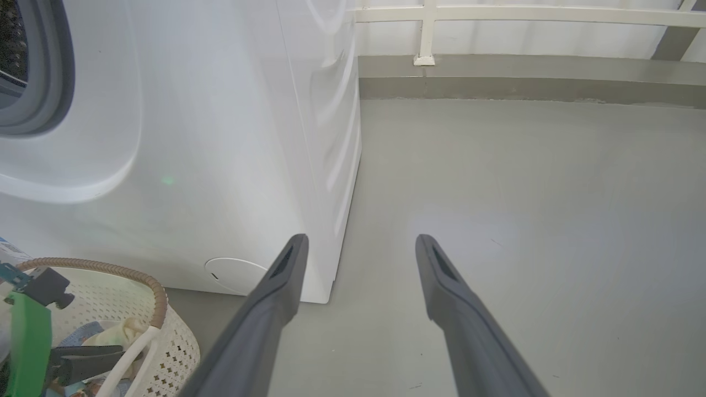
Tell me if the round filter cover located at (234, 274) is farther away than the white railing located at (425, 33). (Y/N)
N

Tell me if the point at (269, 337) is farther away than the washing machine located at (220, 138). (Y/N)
N

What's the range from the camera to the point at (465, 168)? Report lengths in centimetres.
60.0 cm

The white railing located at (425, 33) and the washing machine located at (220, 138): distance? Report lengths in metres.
0.821 m

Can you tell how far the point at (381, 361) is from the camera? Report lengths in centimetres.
33.7 cm

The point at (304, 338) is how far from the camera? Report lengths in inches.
14.3 in

